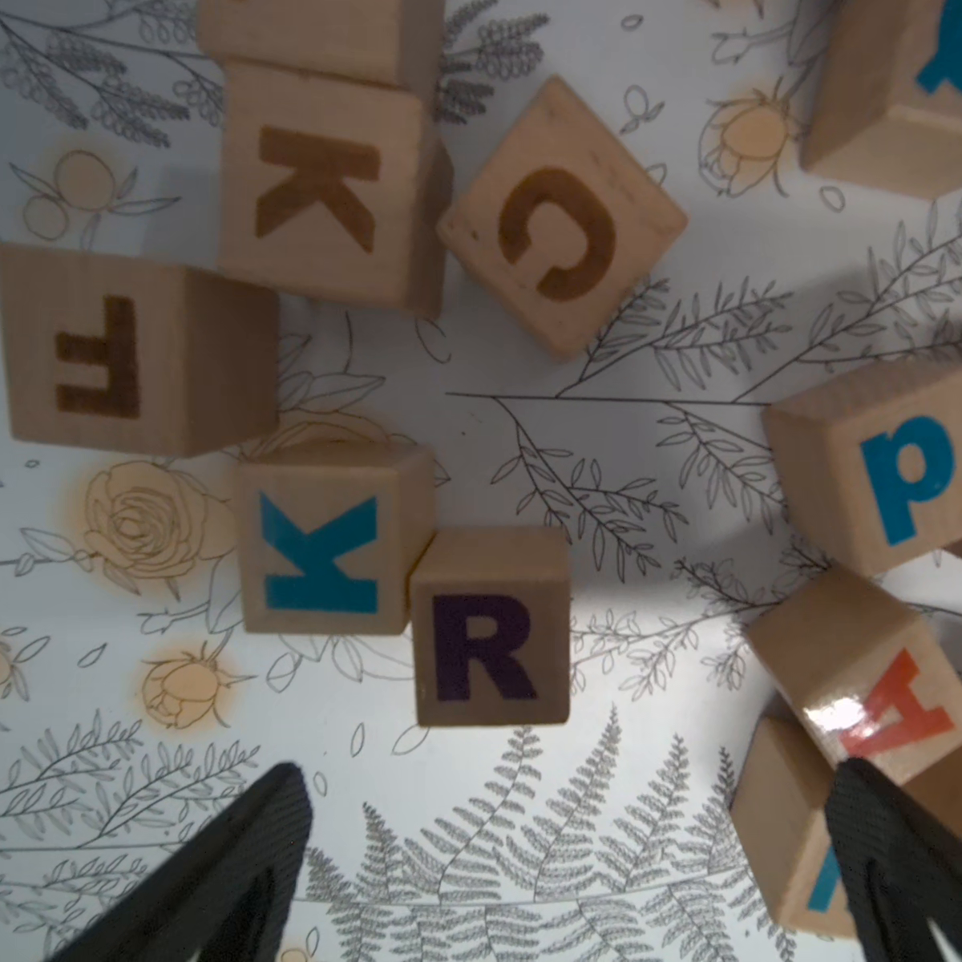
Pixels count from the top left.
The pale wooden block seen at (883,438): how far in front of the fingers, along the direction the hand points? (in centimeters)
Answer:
around 2.6 centimeters
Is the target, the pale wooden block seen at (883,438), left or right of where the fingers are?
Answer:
right
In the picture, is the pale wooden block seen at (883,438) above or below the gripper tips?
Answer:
above
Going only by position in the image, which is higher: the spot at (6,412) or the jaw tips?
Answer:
the spot at (6,412)
